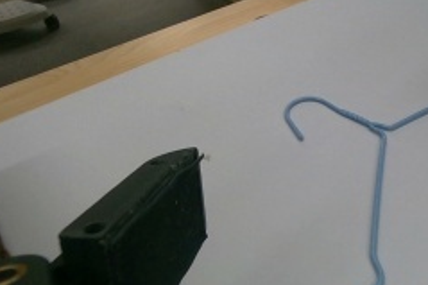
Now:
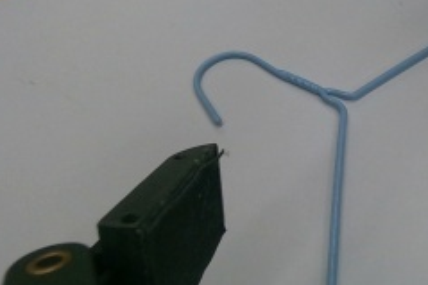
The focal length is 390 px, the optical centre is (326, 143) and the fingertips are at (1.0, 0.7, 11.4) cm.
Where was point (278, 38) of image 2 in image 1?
[340, 90]
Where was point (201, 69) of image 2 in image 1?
[289, 105]
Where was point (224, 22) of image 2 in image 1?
[304, 78]
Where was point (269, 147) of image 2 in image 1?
[333, 156]
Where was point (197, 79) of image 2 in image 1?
[287, 112]
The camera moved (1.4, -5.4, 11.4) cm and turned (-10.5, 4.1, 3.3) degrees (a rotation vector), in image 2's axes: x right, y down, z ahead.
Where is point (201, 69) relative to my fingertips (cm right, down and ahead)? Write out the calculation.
In image 1: (289, 105)
Lens distortion: small
With the camera's turn undone = (289, 105) rotated by (10.5, -4.1, -3.3) degrees = (254, 33)
Parallax in x = 254 - 201 = 53 px
Pixels from centre = 254 - 326 = -72 px
Depth = (focal length · move right - pixels from centre · move ahead) / parallax = (390 · 1.4 - (-72) · 11.4) / 53 = (546 - (-820.8)) / 53 = 1366.8 / 53 = 25.8 cm
Right of the camera = (x - centre x) · depth / focal length = (201 - 326) · 25.8 / 390 = -8.3 cm
Down from the camera = (y - centre y) · depth / focal length = (69 - 143) · 25.8 / 390 = -4.9 cm
From the fingertips = (right, down, depth) - fingertips = (-8.3, -4.9, 25.8) - (1.0, 0.7, 11.4) = (-9.3, -5.6, 14.4) cm
Would the fingertips close on that exact spot? no
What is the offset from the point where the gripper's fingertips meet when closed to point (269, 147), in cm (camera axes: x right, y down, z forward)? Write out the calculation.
In image 1: (333, 156)
Lens distortion: small
With the camera's turn undone = (333, 156) rotated by (10.5, -4.1, -3.3) degrees = (304, 84)
Parallax in y = 84 - 147 = -63 px
Pixels from centre = 84 - 143 = -59 px
Depth = (focal length · move down - pixels from centre · move ahead) / parallax = (390 · (-5.4) - (-59) · 11.4) / (-63) = (-2106 - (-672.6)) / (-63) = -1433.4 / (-63) = 22.8 cm
Right of the camera = (x - centre x) · depth / focal length = (269 - 326) · 22.8 / 390 = -3.3 cm
Down from the camera = (y - centre y) · depth / focal length = (147 - 143) · 22.8 / 390 = 0.2 cm
From the fingertips = (right, down, depth) - fingertips = (-3.3, 0.2, 22.8) - (1.0, 0.7, 11.4) = (-4.3, -0.5, 11.4) cm
Would the fingertips close on that exact spot? no
